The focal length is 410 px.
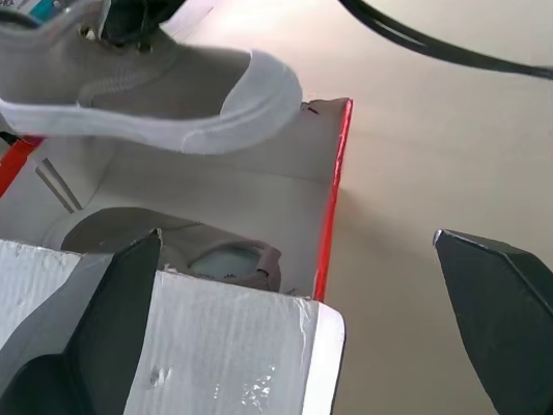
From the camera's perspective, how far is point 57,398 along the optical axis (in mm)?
62

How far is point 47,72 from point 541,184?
33.8 cm

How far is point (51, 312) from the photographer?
0.217 feet

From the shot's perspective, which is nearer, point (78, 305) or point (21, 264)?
point (78, 305)

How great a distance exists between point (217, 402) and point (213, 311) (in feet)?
0.123

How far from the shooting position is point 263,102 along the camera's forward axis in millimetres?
209

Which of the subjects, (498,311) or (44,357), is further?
(498,311)

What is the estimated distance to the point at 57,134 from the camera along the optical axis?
225mm

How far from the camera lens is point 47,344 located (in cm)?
6.0

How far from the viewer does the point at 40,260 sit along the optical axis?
0.627 feet

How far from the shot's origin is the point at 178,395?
0.171 metres

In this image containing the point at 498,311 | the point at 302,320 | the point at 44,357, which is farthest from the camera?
the point at 302,320

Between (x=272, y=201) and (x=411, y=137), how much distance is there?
13.3cm

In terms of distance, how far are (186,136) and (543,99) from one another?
330 mm

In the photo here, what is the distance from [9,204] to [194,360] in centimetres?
15.8

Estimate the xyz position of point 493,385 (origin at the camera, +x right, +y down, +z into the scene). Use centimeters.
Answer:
(4.2, 3.5, 7.9)

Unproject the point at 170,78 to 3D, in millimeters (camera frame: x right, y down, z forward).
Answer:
(-57, -69, 221)

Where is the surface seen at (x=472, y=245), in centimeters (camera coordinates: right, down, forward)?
(4.2, 0.8, 8.9)

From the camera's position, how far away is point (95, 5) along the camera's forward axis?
0.204m

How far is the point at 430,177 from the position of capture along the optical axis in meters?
0.321

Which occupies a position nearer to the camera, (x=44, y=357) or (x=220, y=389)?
(x=44, y=357)

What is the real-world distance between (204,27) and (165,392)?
0.399 metres

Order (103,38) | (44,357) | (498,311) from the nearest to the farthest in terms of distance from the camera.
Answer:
(44,357), (498,311), (103,38)
